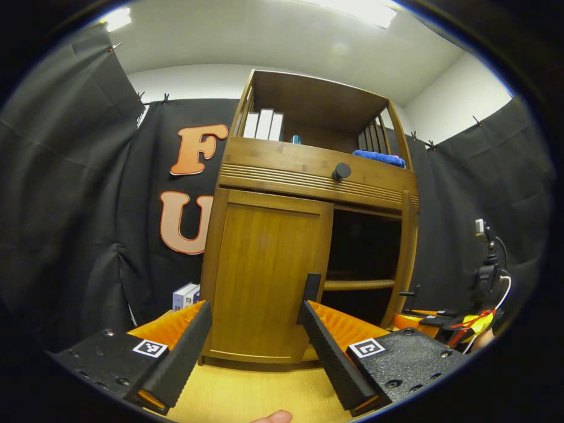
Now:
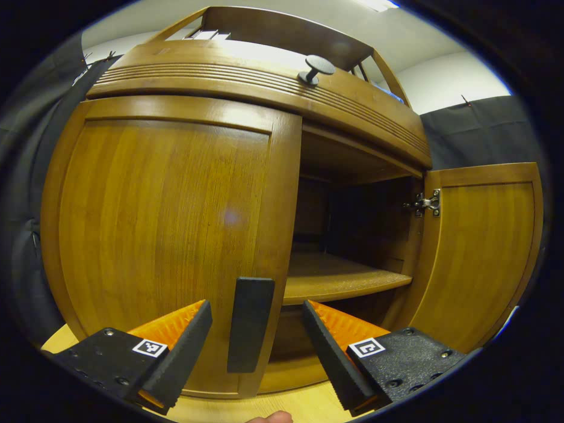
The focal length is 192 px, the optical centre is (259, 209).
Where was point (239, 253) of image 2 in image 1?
[307, 264]
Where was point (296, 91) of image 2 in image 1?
[330, 187]
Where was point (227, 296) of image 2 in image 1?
[300, 283]
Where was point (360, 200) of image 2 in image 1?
[377, 233]
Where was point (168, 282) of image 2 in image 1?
[276, 277]
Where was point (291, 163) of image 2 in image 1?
[328, 226]
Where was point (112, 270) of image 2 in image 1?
[249, 273]
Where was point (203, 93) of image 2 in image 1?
[289, 194]
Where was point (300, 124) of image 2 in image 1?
[333, 207]
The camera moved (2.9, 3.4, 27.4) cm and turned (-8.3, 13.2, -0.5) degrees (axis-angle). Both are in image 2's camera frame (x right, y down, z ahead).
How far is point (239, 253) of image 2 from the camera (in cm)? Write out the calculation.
In image 1: (307, 264)
Lens distortion: too large to triangulate
Depth by eye ≈ 17.9 cm
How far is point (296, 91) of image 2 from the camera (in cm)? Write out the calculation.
In image 1: (330, 187)
Lens distortion: too large to triangulate
Depth by eye ≈ 18.5 cm
